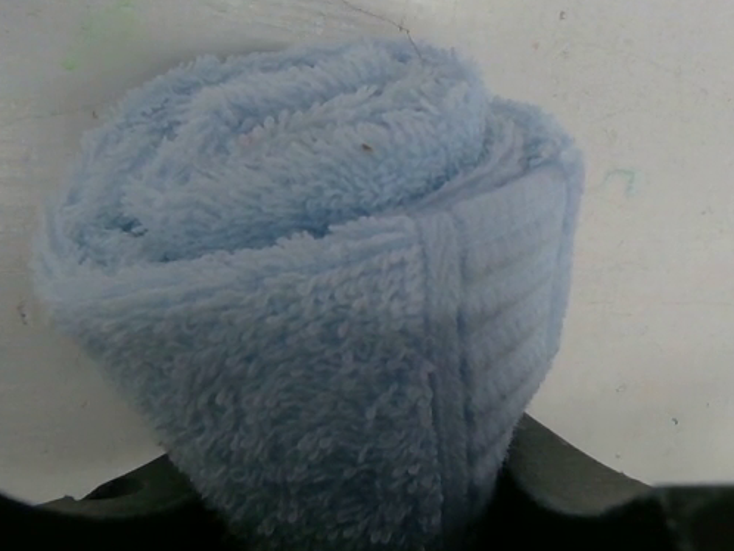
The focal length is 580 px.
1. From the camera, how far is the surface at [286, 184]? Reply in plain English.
Looks like 7.8 centimeters.
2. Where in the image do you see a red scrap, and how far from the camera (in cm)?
I can't spot any red scrap.
